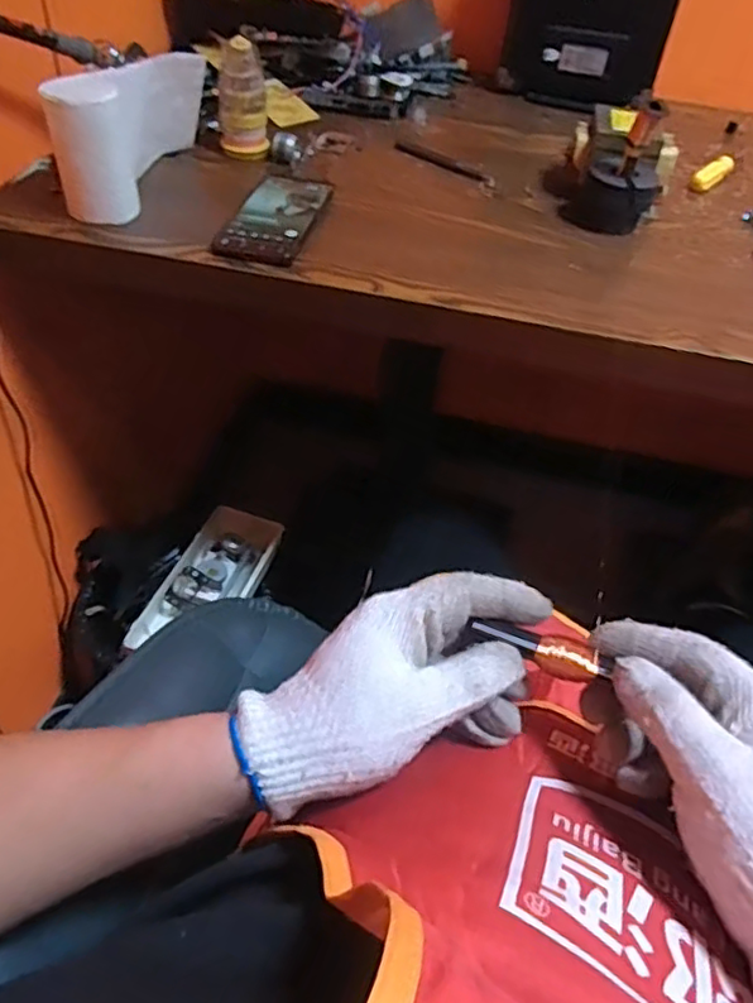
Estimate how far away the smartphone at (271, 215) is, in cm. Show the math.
Edges: (211, 251), (331, 185)
True size parallel to the image plane ≈ 12.4 cm
Size in pixels = √((331 − 211)² + (251 − 185)²) = 137 px
Focal length ≈ 720 px
Distance = focal length × true size ÷ size in pixels = 720 × 12.4 ÷ 137 = 65.2 cm
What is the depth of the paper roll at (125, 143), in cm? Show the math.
Edges: (122, 65), (121, 225)
True size parallel to the image plane ≈ 14.5 cm
Size in pixels = √((122 − 121)² + (225 − 65)²) = 160 px
Distance = focal length × true size ÷ size in pixels = 720 × 14.5 ÷ 160 = 65.2 cm
